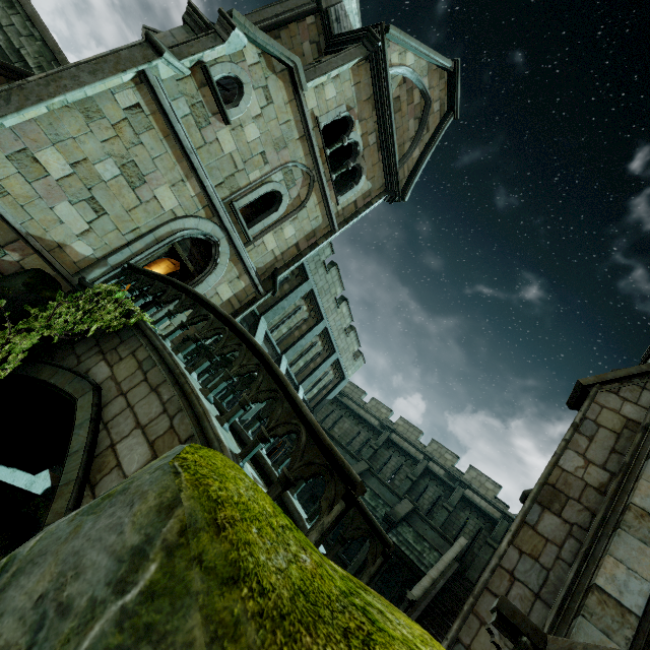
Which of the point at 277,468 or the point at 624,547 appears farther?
the point at 277,468

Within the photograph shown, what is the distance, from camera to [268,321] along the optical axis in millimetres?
17156

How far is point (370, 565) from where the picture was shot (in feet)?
18.4

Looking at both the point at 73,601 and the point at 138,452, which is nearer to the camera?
the point at 73,601

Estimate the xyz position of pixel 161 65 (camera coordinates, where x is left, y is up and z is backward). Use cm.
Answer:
(409, 651, -815)

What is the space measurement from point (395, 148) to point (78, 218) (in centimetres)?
1249

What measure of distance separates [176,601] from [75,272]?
10376 millimetres

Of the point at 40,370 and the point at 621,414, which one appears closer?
the point at 621,414

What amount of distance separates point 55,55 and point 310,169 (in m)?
13.6

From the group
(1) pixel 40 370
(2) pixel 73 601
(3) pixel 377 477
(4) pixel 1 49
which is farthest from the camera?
(3) pixel 377 477

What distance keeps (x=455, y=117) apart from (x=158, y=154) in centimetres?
1429

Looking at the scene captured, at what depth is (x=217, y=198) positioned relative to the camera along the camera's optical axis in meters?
10.5

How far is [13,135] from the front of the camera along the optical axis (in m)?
6.98

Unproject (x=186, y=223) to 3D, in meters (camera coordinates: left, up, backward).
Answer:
(4.28, 3.12, -10.02)

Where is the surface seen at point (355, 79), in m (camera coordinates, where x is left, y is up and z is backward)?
(-1.18, 9.33, -12.37)

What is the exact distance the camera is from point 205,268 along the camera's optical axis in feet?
36.3

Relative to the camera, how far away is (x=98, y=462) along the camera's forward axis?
14.8ft

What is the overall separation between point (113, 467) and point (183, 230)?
7.59 metres

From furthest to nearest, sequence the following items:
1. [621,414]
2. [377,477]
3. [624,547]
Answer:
[377,477], [621,414], [624,547]

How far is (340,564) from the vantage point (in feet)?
57.1

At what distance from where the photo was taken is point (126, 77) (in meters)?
7.78

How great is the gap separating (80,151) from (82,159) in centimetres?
17

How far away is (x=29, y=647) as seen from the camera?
0.63 meters
